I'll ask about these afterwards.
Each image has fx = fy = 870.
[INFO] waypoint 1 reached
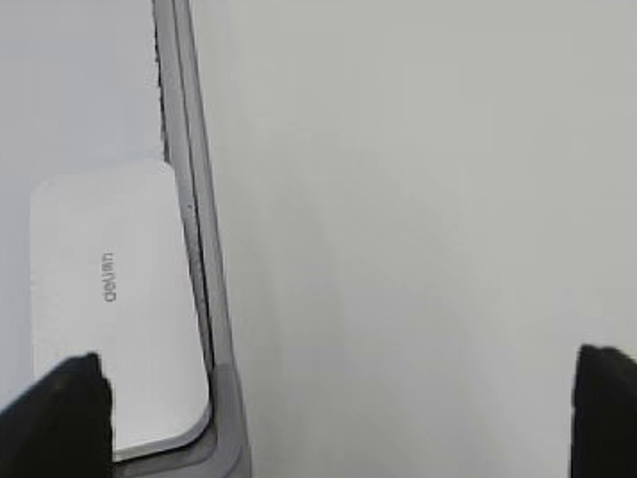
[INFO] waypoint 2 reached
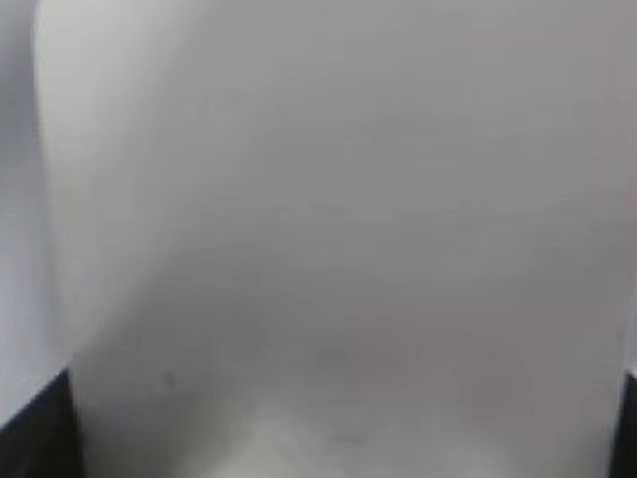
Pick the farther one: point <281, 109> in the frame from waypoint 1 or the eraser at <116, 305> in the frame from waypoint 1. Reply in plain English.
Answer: It's point <281, 109> in the frame from waypoint 1.
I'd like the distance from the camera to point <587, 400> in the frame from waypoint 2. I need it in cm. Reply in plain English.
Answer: The depth is 9.9 cm.
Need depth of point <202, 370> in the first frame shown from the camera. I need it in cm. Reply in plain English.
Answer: I'd estimate 33.3 cm.
